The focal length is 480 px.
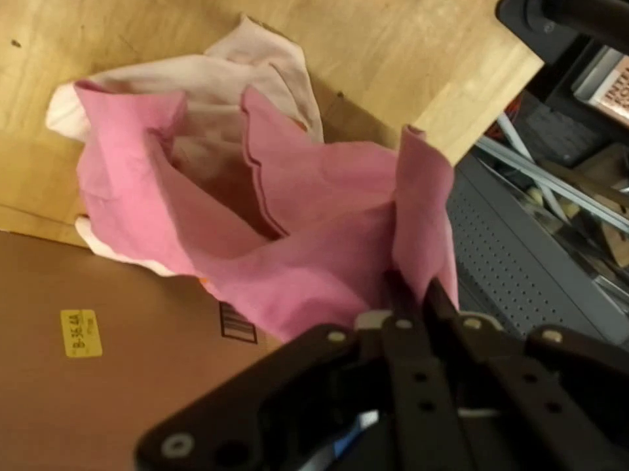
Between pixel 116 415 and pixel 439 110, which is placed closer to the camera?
pixel 116 415

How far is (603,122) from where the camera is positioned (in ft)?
3.204

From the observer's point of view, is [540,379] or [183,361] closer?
[540,379]

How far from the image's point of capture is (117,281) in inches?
17.67

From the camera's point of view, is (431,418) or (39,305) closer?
(431,418)

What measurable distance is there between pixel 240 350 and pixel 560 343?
1.216 feet

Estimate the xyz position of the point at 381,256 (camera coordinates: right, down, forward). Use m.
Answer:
(0.023, 0.007, 0.168)

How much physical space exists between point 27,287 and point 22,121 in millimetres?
133

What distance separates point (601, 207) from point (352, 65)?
1.610 m

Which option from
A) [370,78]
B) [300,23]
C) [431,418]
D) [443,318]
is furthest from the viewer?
[370,78]

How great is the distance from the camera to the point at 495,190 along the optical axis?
4.299ft

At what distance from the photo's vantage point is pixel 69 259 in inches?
17.41

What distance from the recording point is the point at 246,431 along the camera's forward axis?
0.089 m

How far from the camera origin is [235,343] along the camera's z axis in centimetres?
45.7

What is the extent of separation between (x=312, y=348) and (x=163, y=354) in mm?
326

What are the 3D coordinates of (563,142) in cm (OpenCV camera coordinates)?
(90.9, -34.2, 174.5)

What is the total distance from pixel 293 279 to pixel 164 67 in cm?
26.6

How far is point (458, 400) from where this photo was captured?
12.4cm

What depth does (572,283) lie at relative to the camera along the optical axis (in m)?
1.033

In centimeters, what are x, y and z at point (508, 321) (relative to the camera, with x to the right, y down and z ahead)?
(45.0, 20.1, 110.9)

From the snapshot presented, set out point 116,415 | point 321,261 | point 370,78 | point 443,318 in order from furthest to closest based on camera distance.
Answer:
1. point 370,78
2. point 116,415
3. point 321,261
4. point 443,318

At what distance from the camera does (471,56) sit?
0.430m

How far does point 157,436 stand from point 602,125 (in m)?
1.122
